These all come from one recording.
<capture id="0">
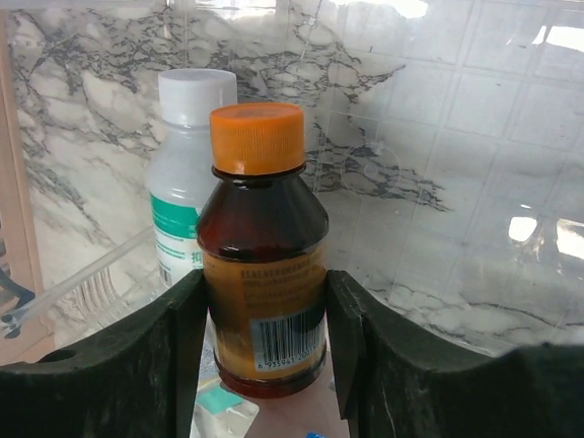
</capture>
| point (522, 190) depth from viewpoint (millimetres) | 148 |
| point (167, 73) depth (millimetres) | 148 |
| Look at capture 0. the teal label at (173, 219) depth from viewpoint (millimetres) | 154 |
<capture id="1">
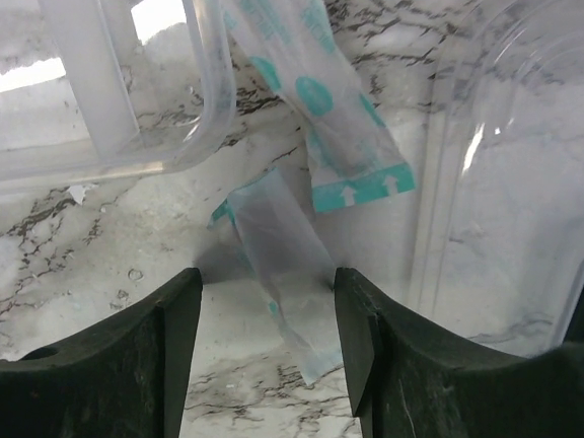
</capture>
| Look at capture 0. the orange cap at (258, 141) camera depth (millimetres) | 107 |
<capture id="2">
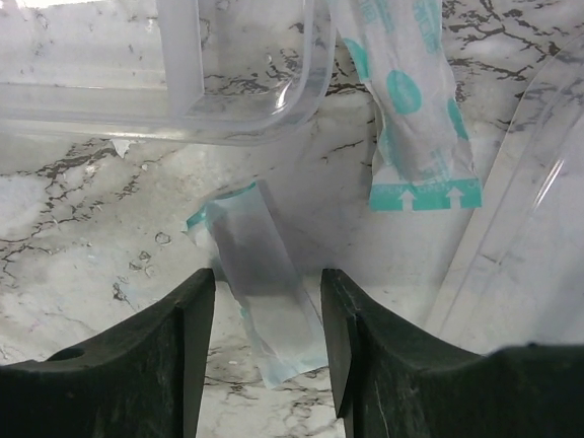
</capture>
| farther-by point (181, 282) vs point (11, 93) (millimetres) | 34 |
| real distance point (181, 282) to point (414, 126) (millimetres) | 103 |
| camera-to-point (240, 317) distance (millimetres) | 163 |
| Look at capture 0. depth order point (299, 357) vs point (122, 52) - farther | point (122, 52) |
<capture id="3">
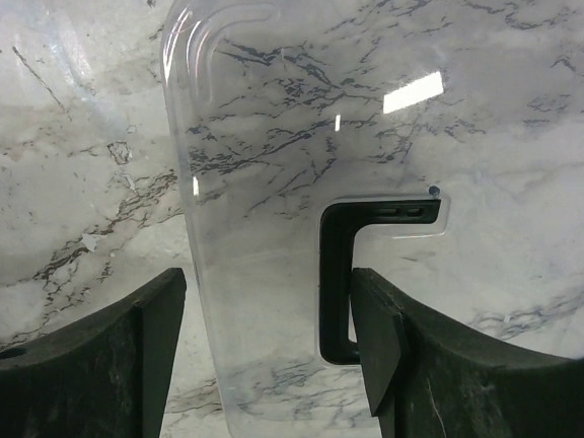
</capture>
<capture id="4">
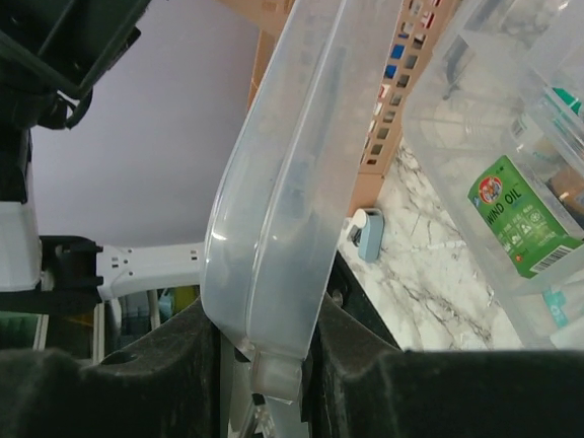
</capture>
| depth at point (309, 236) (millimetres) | 90 |
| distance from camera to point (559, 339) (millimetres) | 187 |
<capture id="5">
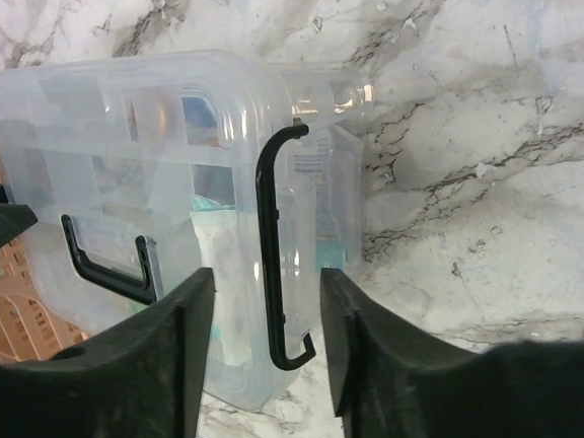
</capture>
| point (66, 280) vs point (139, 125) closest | point (139, 125) |
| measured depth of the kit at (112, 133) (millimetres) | 183 |
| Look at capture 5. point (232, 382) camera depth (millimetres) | 201 |
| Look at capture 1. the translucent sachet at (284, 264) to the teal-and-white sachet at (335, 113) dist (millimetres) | 60 |
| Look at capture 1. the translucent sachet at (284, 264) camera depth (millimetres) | 146 |
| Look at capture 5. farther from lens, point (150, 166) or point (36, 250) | point (36, 250) |
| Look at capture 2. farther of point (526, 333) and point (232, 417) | point (232, 417) |
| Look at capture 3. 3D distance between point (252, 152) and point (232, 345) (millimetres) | 99 |
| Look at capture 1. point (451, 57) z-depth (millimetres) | 116 |
